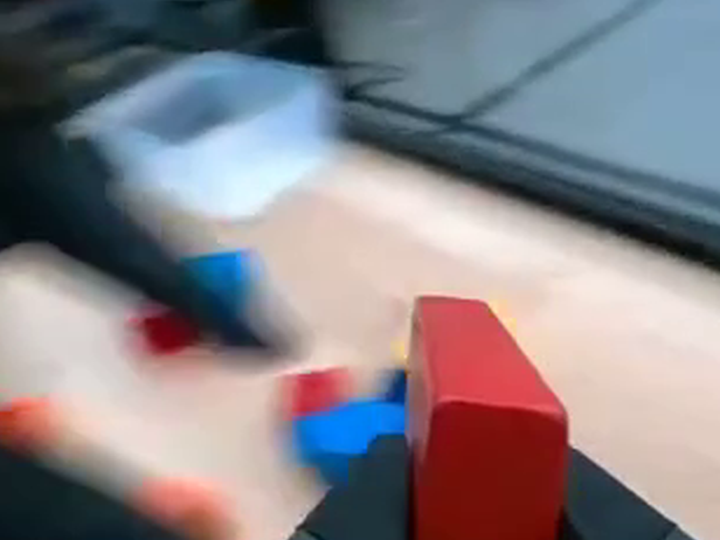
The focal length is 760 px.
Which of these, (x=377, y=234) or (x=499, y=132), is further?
(x=499, y=132)

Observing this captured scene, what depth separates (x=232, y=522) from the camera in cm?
35.7

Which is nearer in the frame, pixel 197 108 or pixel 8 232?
pixel 8 232

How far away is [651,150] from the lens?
2134 millimetres

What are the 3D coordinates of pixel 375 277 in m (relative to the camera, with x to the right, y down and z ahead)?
(0.010, 0.005, 0.486)

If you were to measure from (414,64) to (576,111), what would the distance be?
31.45 inches

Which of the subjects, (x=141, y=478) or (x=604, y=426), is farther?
(x=141, y=478)

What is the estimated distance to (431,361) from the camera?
9.6 centimetres

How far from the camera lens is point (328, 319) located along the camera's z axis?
465 mm

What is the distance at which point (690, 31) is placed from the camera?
2.638 metres

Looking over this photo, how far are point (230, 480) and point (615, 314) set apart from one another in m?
0.222

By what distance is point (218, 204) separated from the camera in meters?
0.582

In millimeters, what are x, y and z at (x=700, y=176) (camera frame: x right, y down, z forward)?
(898, -245, 1983)

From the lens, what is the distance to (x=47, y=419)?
45.3 cm

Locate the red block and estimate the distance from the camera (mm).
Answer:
(485, 520), 77 mm

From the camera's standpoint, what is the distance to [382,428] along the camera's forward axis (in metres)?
0.341

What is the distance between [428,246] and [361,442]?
19.1cm

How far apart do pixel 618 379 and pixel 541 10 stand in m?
3.026
